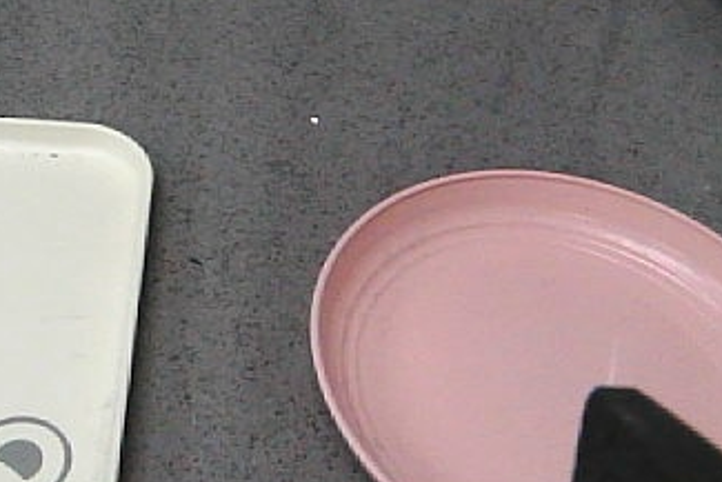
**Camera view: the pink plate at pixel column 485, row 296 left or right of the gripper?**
right

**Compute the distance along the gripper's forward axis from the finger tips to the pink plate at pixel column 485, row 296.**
12.0 inches

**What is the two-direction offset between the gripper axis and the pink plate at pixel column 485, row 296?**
right 3.6 inches / down 5.2 inches

